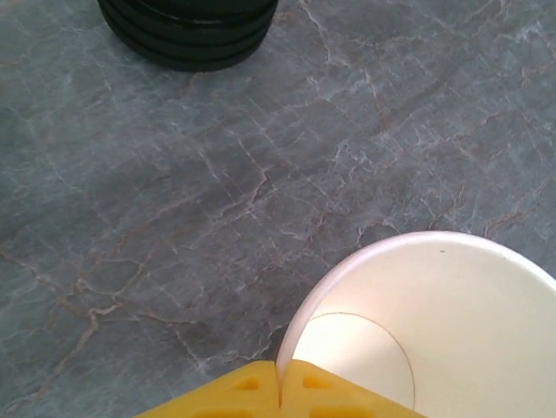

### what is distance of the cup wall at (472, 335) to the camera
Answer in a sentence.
The cup wall at (472, 335) sits about 5.1 inches away.

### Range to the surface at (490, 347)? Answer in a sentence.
That's 4.9 inches.

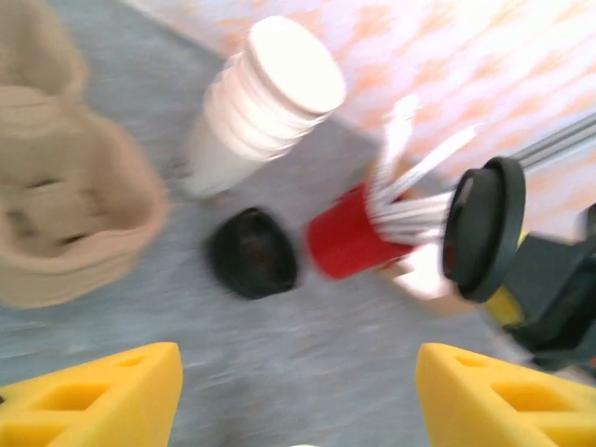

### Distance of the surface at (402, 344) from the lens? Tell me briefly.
Estimated at 20.3 inches.

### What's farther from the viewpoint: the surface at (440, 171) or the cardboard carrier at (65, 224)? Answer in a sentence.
The surface at (440, 171) is more distant.

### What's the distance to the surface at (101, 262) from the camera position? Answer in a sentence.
It's about 8.5 inches away.

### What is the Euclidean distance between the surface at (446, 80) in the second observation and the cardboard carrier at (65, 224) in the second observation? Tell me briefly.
roughly 23.4 inches

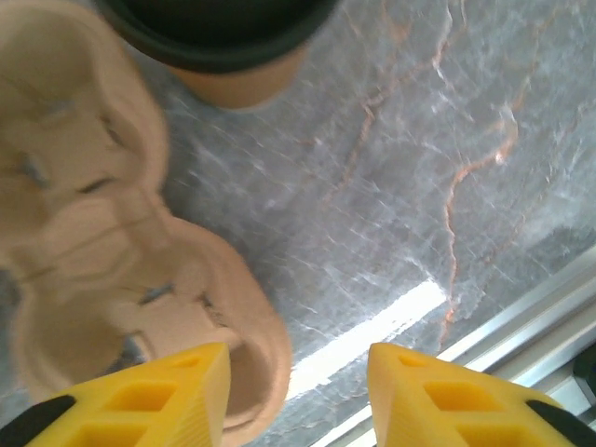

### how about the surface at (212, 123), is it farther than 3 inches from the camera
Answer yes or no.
Yes.

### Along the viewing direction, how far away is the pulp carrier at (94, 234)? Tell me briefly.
Somewhere near 6.1 inches.

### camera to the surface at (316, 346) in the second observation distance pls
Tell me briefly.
About 16.5 inches from the camera.

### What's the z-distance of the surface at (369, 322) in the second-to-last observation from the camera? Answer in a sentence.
I'd say 19.3 inches.

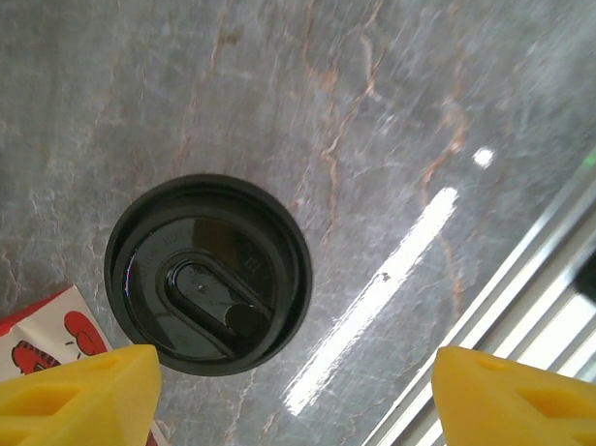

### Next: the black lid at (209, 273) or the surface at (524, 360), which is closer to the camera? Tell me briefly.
Closer: the black lid at (209, 273)

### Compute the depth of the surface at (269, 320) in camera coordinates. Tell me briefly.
Estimated at 6.0 inches.

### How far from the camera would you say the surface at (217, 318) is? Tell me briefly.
Close to 6.1 inches.

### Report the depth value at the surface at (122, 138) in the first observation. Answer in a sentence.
I'd say 8.3 inches.

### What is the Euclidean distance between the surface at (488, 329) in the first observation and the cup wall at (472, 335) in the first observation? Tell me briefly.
Approximately 0.3 inches.

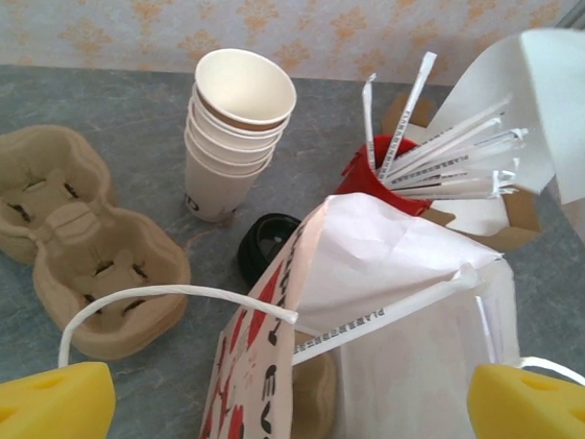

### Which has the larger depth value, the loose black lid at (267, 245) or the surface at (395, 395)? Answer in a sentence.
My answer is the loose black lid at (267, 245).

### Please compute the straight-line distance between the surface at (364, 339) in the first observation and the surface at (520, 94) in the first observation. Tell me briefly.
Somewhere around 8.1 inches.

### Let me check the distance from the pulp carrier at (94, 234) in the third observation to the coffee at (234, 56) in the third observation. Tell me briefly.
About 3.8 inches, straight-line.

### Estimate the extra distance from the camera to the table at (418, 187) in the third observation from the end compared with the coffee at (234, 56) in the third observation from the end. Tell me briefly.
Roughly 3.8 inches.

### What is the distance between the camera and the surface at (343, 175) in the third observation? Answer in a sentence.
Its depth is about 8.0 inches.

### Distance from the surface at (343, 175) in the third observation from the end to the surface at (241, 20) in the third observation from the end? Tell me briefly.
approx 4.4 inches

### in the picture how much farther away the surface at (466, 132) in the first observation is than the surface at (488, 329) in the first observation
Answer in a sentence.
It's 5.1 inches deeper.

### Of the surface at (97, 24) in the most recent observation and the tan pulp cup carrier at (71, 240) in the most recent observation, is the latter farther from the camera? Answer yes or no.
No.

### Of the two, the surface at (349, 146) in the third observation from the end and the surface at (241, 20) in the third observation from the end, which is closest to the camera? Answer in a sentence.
Pretty sure it's the surface at (241, 20) in the third observation from the end.

